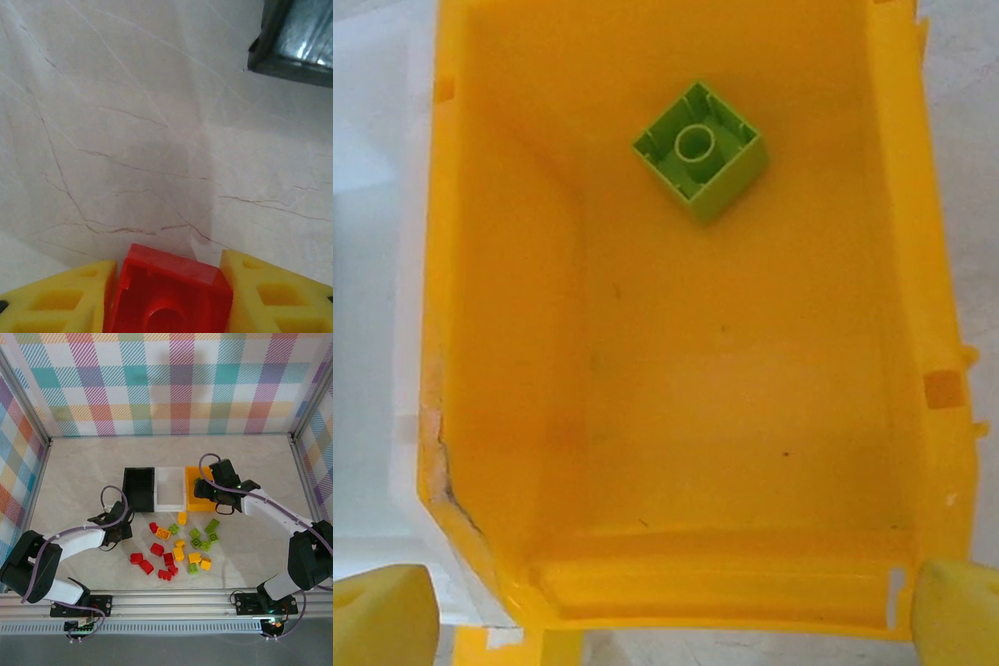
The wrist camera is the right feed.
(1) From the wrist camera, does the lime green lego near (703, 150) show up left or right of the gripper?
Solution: right
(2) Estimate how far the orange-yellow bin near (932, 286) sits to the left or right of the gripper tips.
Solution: right by 2.1 inches
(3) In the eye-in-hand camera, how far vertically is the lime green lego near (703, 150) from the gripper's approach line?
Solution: up by 1.5 inches
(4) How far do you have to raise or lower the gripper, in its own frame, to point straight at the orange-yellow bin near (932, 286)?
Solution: up by 1.1 inches
